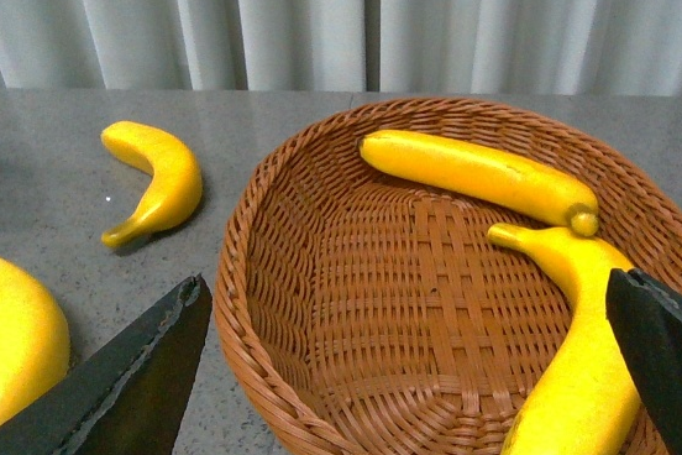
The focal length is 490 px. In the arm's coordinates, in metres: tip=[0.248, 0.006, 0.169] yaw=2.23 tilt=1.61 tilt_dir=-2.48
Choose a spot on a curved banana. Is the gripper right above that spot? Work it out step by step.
Curved banana: at (576, 367)
Spot straight below the gripper: below the picture
Gap right in the picture: about 0.086 m
Gap up in the picture: about 0.074 m
Picture right, in the arm's axes = (cos(yaw), sin(yaw)) = (cos(2.23), sin(2.23)) = (-0.612, 0.790)
Picture up, in the arm's axes = (-sin(yaw), cos(yaw)) = (-0.790, -0.612)
Move = gap right * picture right + gap up * picture up = 0.086 * (-0.612, 0.790) + 0.074 * (-0.790, -0.612) = (-0.111, 0.023) m
New position = tip + move = (0.248, 0.006) + (-0.111, 0.023) = (0.137, 0.029) m
Length of the move = sqrt((-0.111)^2 + 0.023^2) = 0.113 m
Lined up (within 0.02 m)? 0.113 >= 0.02, so no
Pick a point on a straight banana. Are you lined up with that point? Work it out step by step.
Straight banana: at (477, 174)
Spot straight below the gripper: below the picture
Gap right in the picture: about 0.080 m
Gap up in the picture: about 0.247 m
Picture right, in the arm's axes = (cos(yaw), sin(yaw)) = (cos(2.23), sin(2.23)) = (-0.612, 0.790)
Picture up, in the arm's axes = (-sin(yaw), cos(yaw)) = (-0.790, -0.612)
Move = gap right * picture right + gap up * picture up = 0.080 * (-0.612, 0.790) + 0.247 * (-0.790, -0.612) = (-0.244, -0.088) m
New position = tip + move = (0.248, 0.006) + (-0.244, -0.088) = (0.004, -0.082) m
Length of the move = sqrt((-0.244)^2 + (-0.088)^2) = 0.259 m
Lined up (within 0.02 m)? 0.259 >= 0.02, so no
